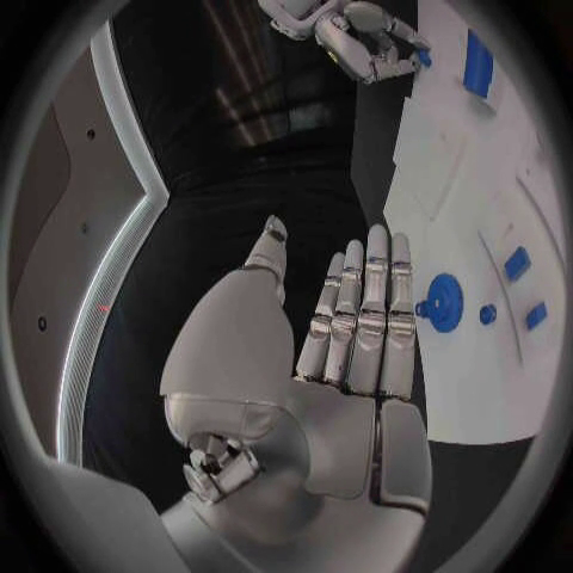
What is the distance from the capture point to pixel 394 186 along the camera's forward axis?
0.895 ft

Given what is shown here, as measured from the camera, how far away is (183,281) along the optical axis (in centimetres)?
86.3

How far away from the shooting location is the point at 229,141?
1.032 metres

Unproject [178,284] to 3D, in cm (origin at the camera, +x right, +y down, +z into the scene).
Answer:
(-66.8, -1.1, 85.9)

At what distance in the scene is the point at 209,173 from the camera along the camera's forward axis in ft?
4.028

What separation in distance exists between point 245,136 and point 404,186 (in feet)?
4.008

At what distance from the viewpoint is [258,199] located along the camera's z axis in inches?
42.41

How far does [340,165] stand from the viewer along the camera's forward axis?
112.1cm

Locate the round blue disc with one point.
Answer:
(443, 297)

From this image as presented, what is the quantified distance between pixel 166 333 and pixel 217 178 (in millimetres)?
1112

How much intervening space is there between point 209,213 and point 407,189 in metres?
1.237

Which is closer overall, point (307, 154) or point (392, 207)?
point (392, 207)

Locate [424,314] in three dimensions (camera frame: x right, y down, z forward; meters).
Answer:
(0.195, 0.032, 0.183)

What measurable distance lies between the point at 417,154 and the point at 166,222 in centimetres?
166.0

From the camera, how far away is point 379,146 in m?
0.306

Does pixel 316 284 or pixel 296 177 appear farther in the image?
pixel 296 177

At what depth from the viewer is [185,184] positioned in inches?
50.04

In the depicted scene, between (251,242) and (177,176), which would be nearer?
(251,242)
